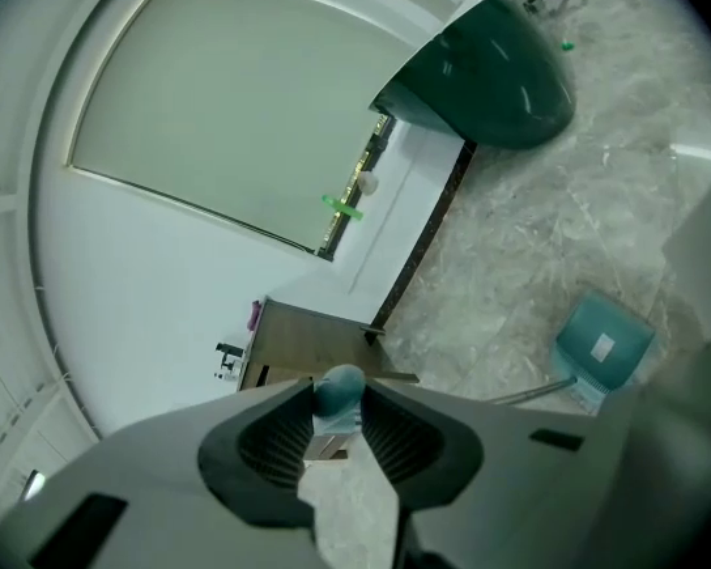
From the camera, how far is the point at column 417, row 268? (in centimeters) 122.1 centimeters
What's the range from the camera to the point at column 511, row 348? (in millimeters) 592 millimeters
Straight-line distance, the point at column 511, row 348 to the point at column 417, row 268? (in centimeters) 72.5 centimeters
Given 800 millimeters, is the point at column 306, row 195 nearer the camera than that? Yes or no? No
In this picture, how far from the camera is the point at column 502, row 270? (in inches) 28.4 inches
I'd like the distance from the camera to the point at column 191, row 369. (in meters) 1.060 meters
